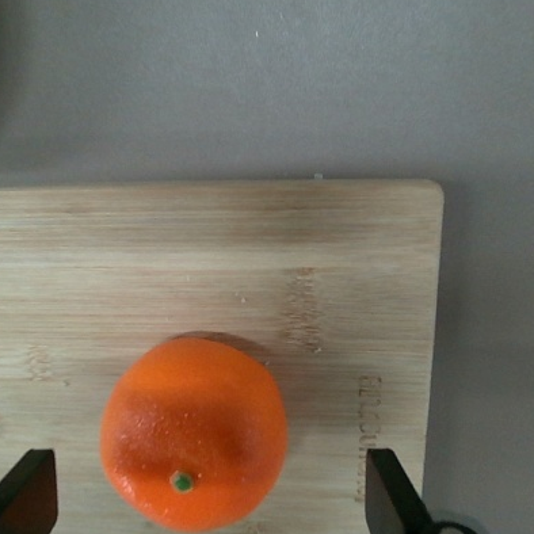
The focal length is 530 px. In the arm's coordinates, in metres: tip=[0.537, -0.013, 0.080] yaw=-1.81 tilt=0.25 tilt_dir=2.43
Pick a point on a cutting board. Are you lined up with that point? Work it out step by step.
Cutting board: at (53, 286)
Where the gripper would land: (224, 414)
Error right in the picture ≈ -0.083 m
Error up in the picture ≈ 0.030 m
Picture right, in the arm's axes = (cos(yaw), sin(yaw)) = (cos(-1.81), sin(-1.81)) = (-0.237, -0.972)
Picture up, in the arm's axes = (-sin(yaw), cos(yaw)) = (0.972, -0.237)
Move = error right × picture right + error up × picture up = -0.083 × (-0.237, -0.972) + 0.030 × (0.972, -0.237) = (0.049, 0.074) m
Goal = tip + move = (0.537, -0.013) + (0.049, 0.074) = (0.586, 0.061) m
Distance to move = √(0.049² + 0.074²) = 0.089 m
Lined up (within 0.02 m)? 0.089 ≥ 0.02, so no
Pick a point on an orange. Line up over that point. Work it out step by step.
Orange: at (194, 418)
Where the gripper would land: (224, 414)
Error right in the picture ≈ -0.011 m
Error up in the picture ≈ -0.001 m
Picture right, in the arm's axes = (cos(yaw), sin(yaw)) = (cos(-1.81), sin(-1.81)) = (-0.237, -0.972)
Picture up, in the arm's axes = (-sin(yaw), cos(yaw)) = (0.972, -0.237)
Move = error right × picture right + error up × picture up = -0.011 × (-0.237, -0.972) + (-0.001) × (0.972, -0.237) = (0.002, 0.011) m
Goal = tip + move = (0.537, -0.013) + (0.002, 0.011) = (0.539, -0.002) m
Distance to move = √(0.002² + 0.011²) = 0.011 m
Lined up already (within 0.02 m)? 0.011 < 0.02, so yes
